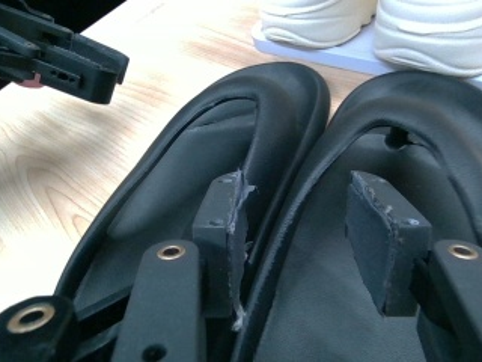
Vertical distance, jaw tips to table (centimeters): 7
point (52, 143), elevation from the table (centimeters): 0
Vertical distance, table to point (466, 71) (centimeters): 2
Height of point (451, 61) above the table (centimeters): 3
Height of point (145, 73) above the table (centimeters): 0
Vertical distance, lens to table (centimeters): 17
